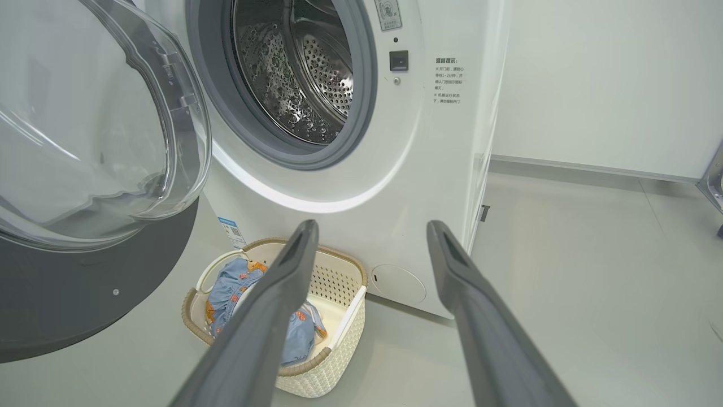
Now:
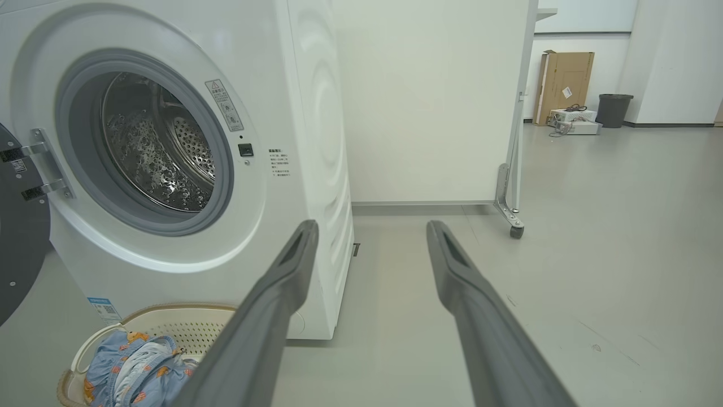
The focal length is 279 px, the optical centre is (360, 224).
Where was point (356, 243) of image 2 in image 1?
[485, 205]
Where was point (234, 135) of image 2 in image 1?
[386, 37]
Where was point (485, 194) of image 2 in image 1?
[688, 169]
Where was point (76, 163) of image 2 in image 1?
[210, 77]
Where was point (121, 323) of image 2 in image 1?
[243, 250]
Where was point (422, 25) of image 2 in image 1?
out of view
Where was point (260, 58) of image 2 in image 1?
out of view
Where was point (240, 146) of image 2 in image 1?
[393, 54]
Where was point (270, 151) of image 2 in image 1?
[438, 62]
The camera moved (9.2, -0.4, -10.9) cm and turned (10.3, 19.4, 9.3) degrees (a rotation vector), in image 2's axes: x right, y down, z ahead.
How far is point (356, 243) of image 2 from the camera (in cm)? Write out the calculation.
In image 1: (485, 205)
Lens distortion: small
Corrected for the turn = (485, 205) rotated by (-10.3, -19.4, -9.3) degrees = (383, 244)
Parallax in x = 383 - 356 = 27 px
Pixels from centre = 383 - 360 = 23 px
Depth = (focal length × move right - pixels from centre × move ahead) / parallax = (279 × 9.2 - 23 × (-10.9)) / 27 = (2566.8 - (-250.7)) / 27 = 2817.5 / 27 = 104.4 cm
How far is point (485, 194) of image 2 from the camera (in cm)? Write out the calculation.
In image 1: (688, 169)
Lens distortion: too large to triangulate
Depth by eye ≈ 108.6 cm
